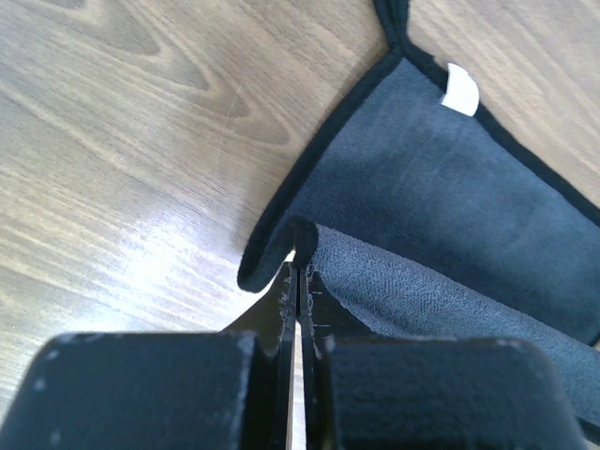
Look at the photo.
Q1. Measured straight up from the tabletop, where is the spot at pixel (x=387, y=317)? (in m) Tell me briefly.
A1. Measured up from the tabletop, the spot at pixel (x=387, y=317) is at 0.05 m.

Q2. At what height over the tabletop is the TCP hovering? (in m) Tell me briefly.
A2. To bring its tips level with the tabletop, the hand must descend 0.07 m.

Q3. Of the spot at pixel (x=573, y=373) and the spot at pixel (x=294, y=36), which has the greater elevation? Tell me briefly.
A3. The one that's higher is the spot at pixel (x=573, y=373).

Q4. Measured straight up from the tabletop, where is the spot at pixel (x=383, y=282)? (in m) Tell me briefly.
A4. Measured up from the tabletop, the spot at pixel (x=383, y=282) is at 0.05 m.

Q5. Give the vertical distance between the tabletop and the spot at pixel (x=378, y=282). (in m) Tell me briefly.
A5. The spot at pixel (x=378, y=282) is 0.05 m above the tabletop.

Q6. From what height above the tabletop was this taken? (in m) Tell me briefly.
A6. The lens's height over the tabletop is 0.20 m.

